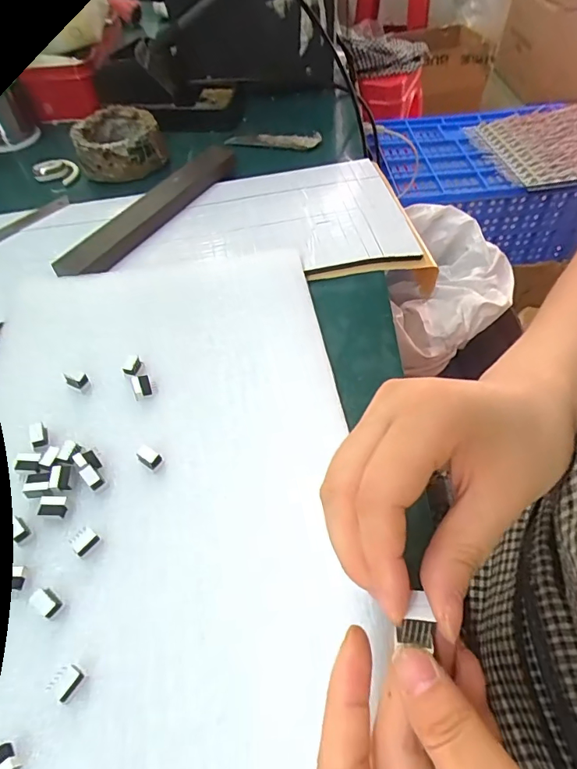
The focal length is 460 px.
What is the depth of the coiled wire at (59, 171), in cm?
46.7
